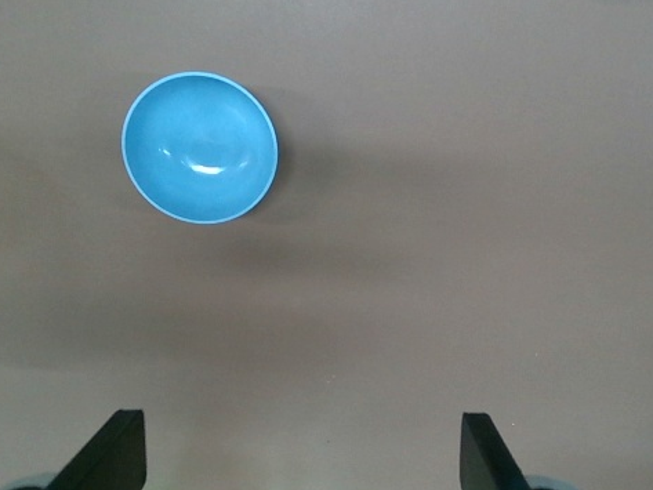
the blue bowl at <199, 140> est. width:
13.3 cm
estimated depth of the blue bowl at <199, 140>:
49.6 cm
